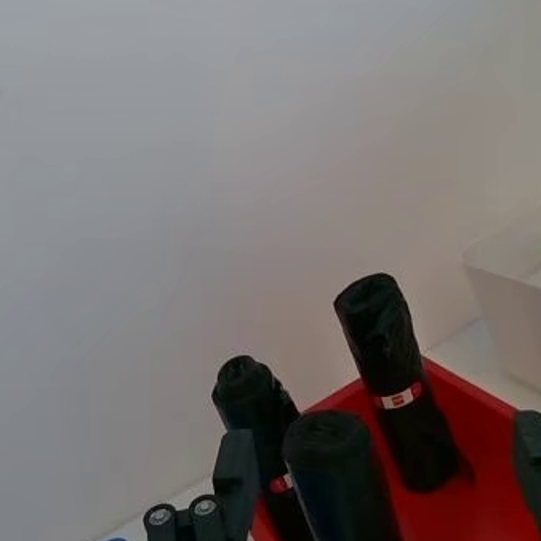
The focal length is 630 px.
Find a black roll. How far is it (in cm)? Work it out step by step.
Pixel: (336, 488)
Endpoints: (301, 506), (384, 482)
Span in pixels = √((384 − 301)² + (506 − 482)²) = 86 px
Real span ≈ 3.9 cm
Depth = focal length × real span / span in pixels = 630 × 3.9 / 86 = 28.6 cm
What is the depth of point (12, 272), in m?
0.44
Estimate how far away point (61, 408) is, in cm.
47.0
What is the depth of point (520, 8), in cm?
61.8
